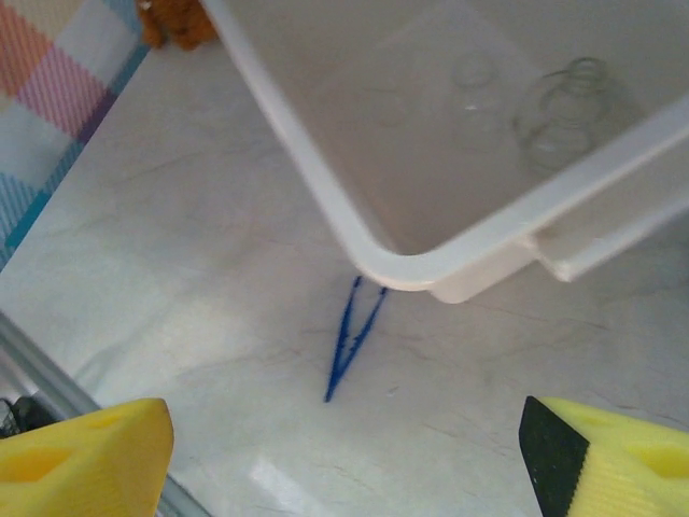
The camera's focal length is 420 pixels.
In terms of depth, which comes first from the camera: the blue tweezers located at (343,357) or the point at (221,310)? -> blue tweezers located at (343,357)
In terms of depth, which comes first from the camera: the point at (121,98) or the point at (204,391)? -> point at (204,391)
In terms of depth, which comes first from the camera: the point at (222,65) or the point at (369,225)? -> point at (369,225)
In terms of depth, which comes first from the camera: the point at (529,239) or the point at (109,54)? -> point at (529,239)
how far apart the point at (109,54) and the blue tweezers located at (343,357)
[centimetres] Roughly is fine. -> 55
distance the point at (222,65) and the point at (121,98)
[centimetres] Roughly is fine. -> 16
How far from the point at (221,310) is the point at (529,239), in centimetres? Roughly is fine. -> 30
